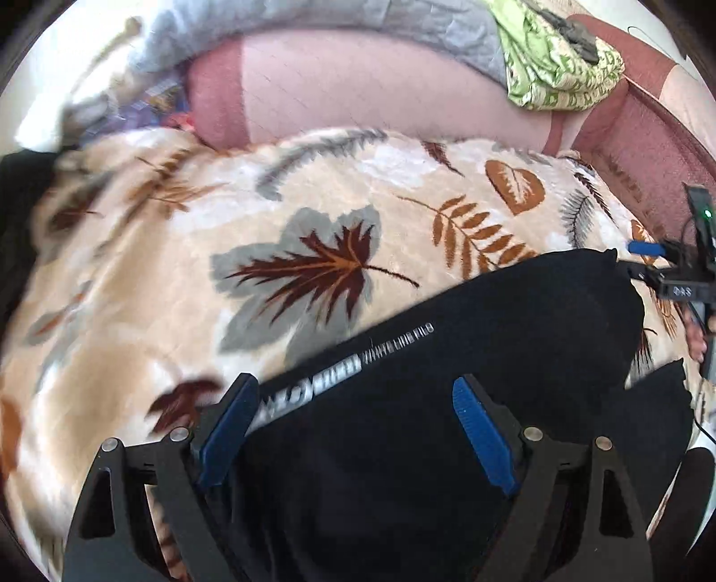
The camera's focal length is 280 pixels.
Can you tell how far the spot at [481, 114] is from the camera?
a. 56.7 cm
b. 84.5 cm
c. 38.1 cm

c. 38.1 cm

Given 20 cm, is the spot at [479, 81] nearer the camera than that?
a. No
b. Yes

a. No

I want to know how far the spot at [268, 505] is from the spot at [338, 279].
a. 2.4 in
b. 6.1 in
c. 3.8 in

b. 6.1 in

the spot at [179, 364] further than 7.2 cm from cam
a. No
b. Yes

b. Yes

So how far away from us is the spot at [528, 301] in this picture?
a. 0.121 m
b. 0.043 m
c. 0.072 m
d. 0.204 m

d. 0.204 m

